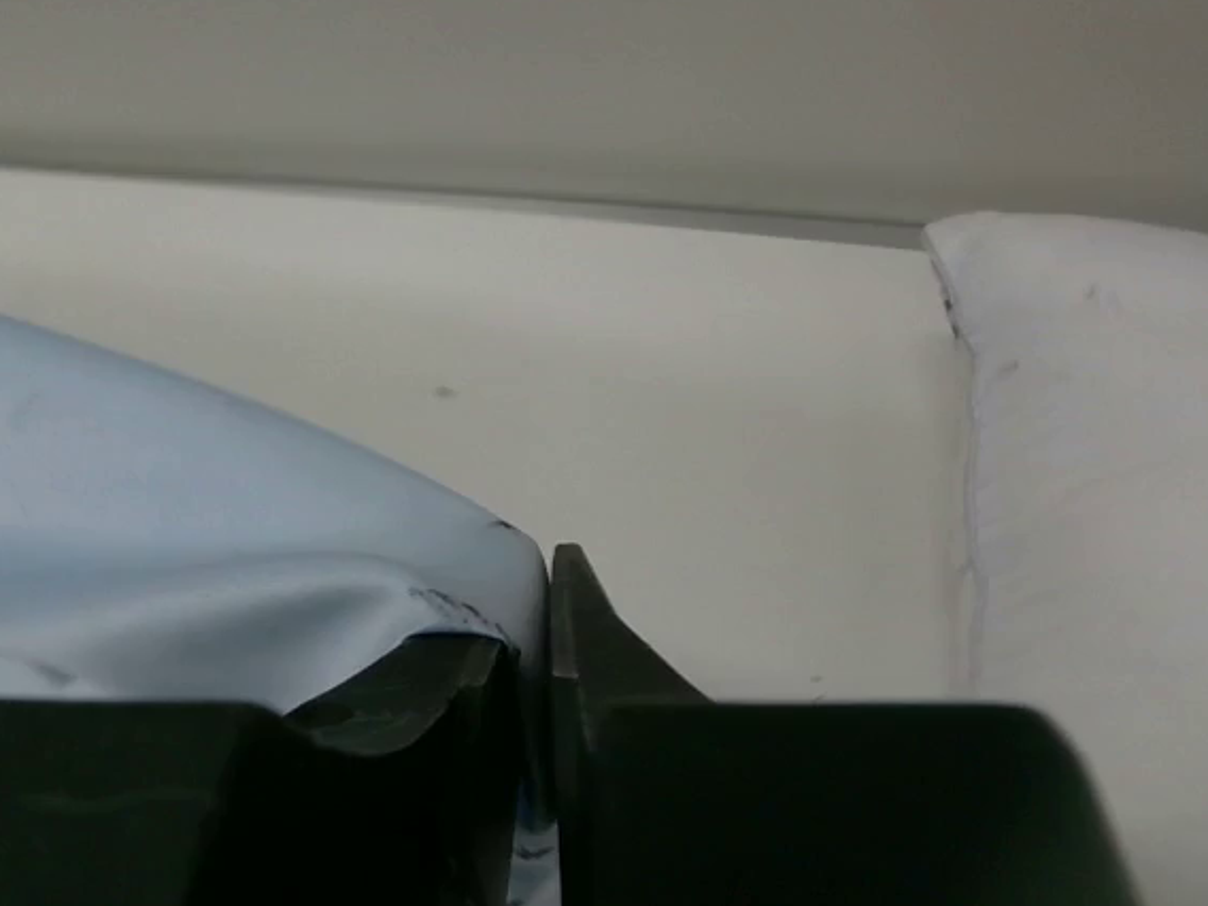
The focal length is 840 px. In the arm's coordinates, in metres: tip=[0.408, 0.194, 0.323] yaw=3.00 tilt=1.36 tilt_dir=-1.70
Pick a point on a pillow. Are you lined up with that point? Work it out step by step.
Pillow: pixel (1096, 324)
Spot straight below the gripper: (622, 780)
Offset right in the picture ≈ 0.197 m
Offset up in the picture ≈ 0.144 m
Picture right, in the arm's axes = (cos(yaw), sin(yaw)) = (cos(3.00), sin(3.00)) = (-0.990, 0.141)
Picture up, in the arm's axes = (-sin(yaw), cos(yaw)) = (-0.141, -0.990)
Move = offset right × picture right + offset up × picture up = 0.197 × (-0.990, 0.141) + 0.144 × (-0.141, -0.990) = (-0.215, -0.115) m
Target = tip + move = (0.408, 0.194) + (-0.215, -0.115) = (0.193, 0.079) m
Distance to move = √((-0.215)² + (-0.115)²) = 0.244 m
Lined up (within 0.02 m)? 0.244 ≥ 0.02, so no
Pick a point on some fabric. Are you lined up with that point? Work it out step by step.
Fabric: pixel (103, 526)
Spot straight below the gripper: (622, 780)
Offset right in the picture ≈ -0.133 m
Offset up in the picture ≈ 0.038 m
Picture right, in the arm's axes = (cos(yaw), sin(yaw)) = (cos(3.00), sin(3.00)) = (-0.990, 0.141)
Picture up, in the arm's axes = (-sin(yaw), cos(yaw)) = (-0.141, -0.990)
Move = offset right × picture right + offset up × picture up = -0.133 × (-0.990, 0.141) + 0.038 × (-0.141, -0.990) = (0.126, -0.056) m
Target = tip + move = (0.408, 0.194) + (0.126, -0.056) = (0.534, 0.138) m
Distance to move = √(0.126² + (-0.056)²) = 0.138 m
Lined up (within 0.02 m)? 0.138 ≥ 0.02, so no
